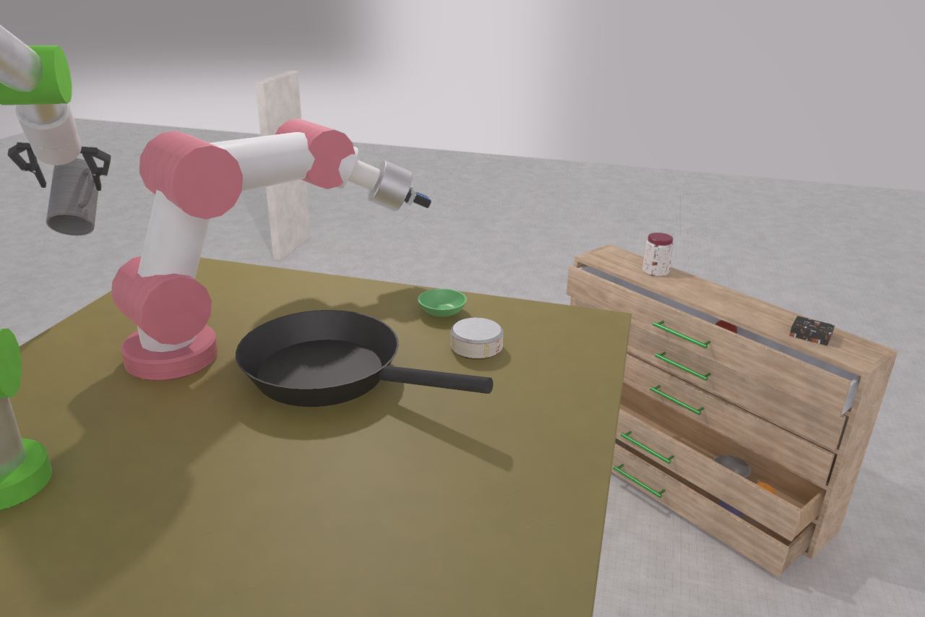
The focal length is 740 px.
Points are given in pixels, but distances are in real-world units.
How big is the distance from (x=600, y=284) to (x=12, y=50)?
5.388ft

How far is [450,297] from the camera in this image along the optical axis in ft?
4.38

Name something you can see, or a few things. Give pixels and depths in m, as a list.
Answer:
- pan [332,359]: 1.150 m
- can [476,338]: 1.155 m

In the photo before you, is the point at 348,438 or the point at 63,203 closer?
the point at 348,438

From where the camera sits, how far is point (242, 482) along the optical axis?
2.927 ft

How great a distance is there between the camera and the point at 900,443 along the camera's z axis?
243.8 centimetres

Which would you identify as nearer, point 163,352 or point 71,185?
point 163,352

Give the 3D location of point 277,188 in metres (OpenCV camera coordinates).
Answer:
(-0.898, -0.585, 3.591)

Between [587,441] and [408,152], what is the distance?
4911mm

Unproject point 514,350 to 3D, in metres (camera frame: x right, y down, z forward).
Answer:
(0.084, 0.068, 1.194)

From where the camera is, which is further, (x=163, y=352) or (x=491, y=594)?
(x=163, y=352)

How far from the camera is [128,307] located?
3.491 feet

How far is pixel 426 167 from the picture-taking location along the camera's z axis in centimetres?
529.2

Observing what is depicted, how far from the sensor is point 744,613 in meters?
1.80

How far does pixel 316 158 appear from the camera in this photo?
1272 mm

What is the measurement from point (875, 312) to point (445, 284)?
1.95 metres

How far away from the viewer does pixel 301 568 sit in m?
0.77

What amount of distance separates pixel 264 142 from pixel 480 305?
1.521 feet
